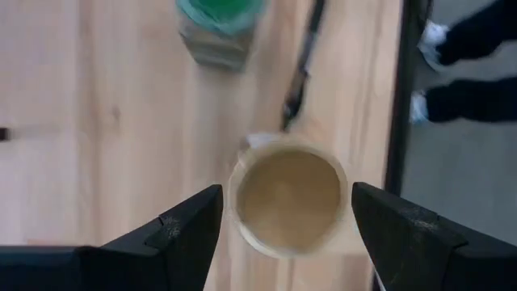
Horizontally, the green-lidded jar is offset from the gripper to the left.
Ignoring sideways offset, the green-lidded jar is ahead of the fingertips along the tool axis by 3.3 cm.
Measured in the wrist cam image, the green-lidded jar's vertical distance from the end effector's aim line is 6.9 cm up.
